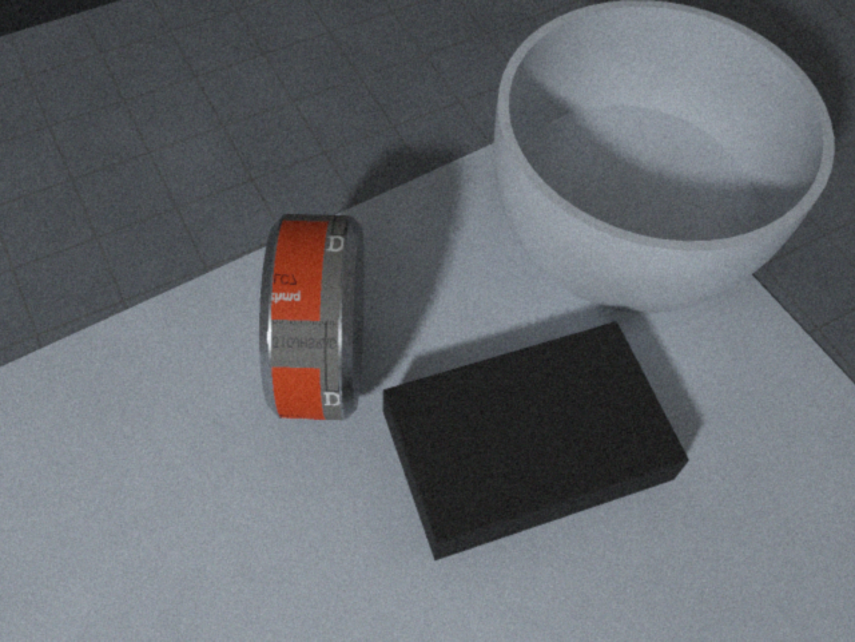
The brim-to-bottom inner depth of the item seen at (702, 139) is 0.060 meters.
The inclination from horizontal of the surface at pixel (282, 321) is 34°.
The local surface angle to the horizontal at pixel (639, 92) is 74°.
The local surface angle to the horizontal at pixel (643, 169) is 0°.
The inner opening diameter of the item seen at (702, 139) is 0.142 meters.
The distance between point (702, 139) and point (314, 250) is 0.245 meters.
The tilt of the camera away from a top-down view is 31°.
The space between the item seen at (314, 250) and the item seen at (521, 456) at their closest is 0.011 meters.
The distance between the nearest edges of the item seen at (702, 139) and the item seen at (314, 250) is 0.071 meters.
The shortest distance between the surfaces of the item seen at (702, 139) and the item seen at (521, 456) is 0.013 meters.
